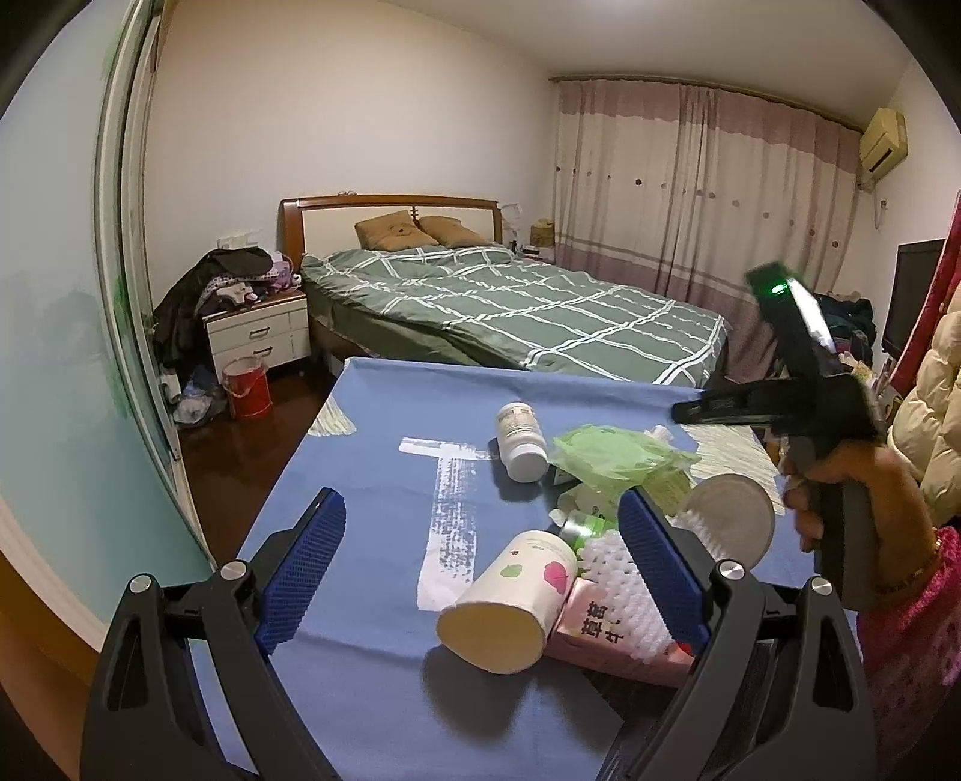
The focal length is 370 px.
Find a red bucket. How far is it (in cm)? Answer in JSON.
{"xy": [245, 375], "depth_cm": 152.5}
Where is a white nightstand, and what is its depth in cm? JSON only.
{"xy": [271, 329], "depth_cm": 172.2}
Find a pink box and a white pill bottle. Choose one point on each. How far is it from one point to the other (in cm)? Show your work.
Pink box: at (582, 638), depth ≈ 18.1 cm
White pill bottle: at (522, 446), depth ≈ 34.8 cm
Difference across the image ≈ 10.0 cm
Depth difference = 34.8 - 18.1 = 16.7 cm
Straight-line distance = √(difference across the image² + depth difference²) = √(10.0² + 16.7²) = 19.5 cm
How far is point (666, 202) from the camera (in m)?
2.532
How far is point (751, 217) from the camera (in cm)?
206.5
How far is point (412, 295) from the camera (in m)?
1.549
